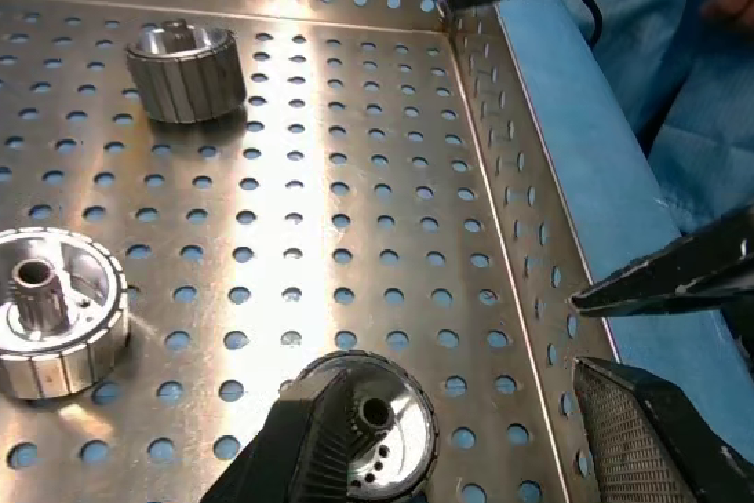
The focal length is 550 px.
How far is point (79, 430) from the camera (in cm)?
13.0
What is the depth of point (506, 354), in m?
0.161
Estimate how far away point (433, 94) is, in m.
0.223
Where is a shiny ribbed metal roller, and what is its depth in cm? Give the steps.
Pixel: (184, 65)
Endpoints: (134, 82), (239, 58)
Span in pixels = √((239 - 134)² + (82 - 58)²) = 108 px
Real span ≈ 3.6 cm
Depth = focal length × real span / span in pixels = 550 × 3.6 / 108 = 18.3 cm
